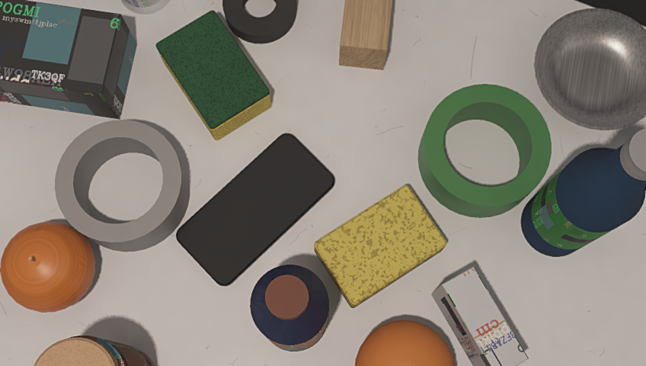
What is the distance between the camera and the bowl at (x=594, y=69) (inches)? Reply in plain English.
Somewhere near 30.6 inches.
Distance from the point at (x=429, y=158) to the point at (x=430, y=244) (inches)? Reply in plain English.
They're about 2.9 inches apart.
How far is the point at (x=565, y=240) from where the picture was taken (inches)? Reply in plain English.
Close to 26.5 inches.
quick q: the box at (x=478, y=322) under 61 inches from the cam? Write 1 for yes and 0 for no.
1
